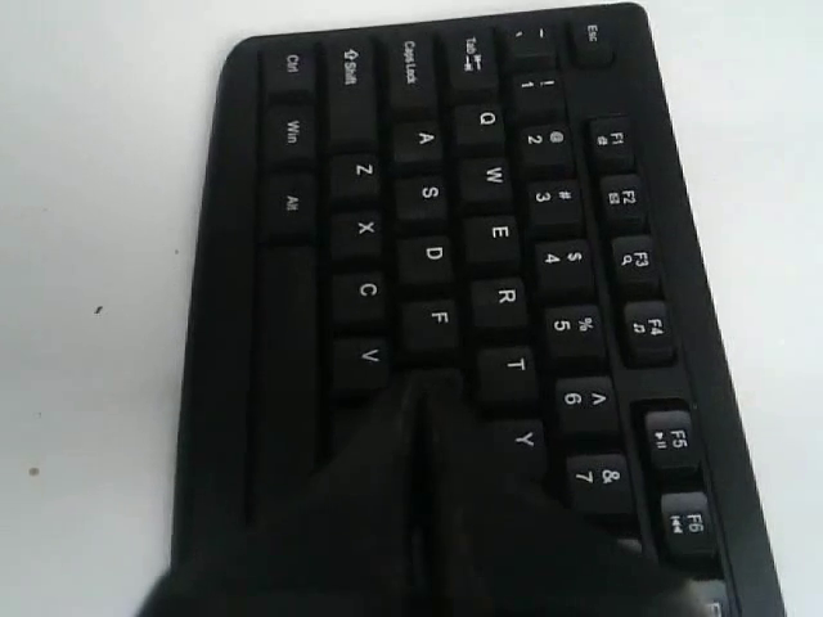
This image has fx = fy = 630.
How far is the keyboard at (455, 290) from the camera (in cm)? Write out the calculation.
Real span ≈ 14.7 cm
Endpoints: (195, 267), (714, 313)
Span in pixels = sqrt((714 - 195)^2 + (313 - 267)^2) = 521 px
Depth = focal length * real span / span in pixels = 630 * 14.7 / 521 = 17.8 cm
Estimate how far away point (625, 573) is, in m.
0.056
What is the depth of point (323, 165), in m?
0.192
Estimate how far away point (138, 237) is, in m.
0.207
